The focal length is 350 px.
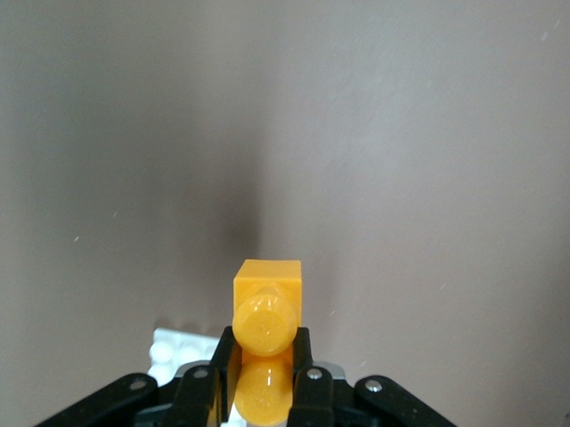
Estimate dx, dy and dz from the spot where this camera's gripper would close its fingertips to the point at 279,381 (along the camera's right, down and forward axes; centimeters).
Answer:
(0.7, 0.5, -2.4)

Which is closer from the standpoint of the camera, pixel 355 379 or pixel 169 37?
pixel 169 37

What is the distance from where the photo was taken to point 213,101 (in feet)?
1.170

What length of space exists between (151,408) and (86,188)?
0.343 meters

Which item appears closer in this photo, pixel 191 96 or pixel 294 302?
pixel 294 302

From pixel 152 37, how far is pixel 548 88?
1.314ft

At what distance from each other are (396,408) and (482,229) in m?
0.336

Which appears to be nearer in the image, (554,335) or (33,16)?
(33,16)

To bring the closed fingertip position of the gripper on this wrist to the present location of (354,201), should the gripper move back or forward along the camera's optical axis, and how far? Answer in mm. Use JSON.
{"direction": "forward", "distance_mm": 211}

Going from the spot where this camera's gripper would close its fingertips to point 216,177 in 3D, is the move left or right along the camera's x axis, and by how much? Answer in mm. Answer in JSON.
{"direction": "left", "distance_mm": 66}

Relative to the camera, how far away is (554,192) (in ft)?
1.199

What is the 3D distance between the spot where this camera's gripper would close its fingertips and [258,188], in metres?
0.232

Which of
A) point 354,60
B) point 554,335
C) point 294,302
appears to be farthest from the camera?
point 554,335

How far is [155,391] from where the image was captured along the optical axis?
0.365ft

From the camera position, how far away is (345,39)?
1.113 feet

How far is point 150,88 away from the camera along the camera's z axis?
0.356 m

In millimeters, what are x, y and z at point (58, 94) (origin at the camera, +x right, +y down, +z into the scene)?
(-242, -129, 360)

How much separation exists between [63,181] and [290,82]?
27.3cm

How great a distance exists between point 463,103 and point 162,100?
1.017 feet

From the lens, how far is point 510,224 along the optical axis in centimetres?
37.5

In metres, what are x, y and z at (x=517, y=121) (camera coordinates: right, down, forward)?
(0.236, -0.099, 0.351)

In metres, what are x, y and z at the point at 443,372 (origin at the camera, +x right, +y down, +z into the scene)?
(0.190, 0.189, 0.417)

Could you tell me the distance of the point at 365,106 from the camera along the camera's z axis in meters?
0.353

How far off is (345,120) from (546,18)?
211 mm

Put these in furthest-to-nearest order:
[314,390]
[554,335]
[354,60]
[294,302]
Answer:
[554,335] > [354,60] > [294,302] > [314,390]

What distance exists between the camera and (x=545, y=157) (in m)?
0.358

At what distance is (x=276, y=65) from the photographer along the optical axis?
34.7 cm
